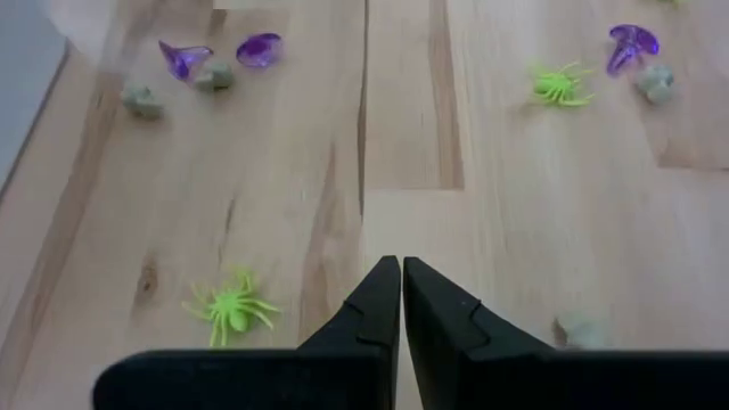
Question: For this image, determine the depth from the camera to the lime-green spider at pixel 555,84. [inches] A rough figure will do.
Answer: 7 in

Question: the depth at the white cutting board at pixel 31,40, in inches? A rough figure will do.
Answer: 7 in

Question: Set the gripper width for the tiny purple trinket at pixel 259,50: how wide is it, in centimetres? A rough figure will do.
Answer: 2 cm

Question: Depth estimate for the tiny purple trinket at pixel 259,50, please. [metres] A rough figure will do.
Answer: 0.19 m

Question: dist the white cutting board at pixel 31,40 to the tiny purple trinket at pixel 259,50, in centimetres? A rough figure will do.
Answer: 10 cm

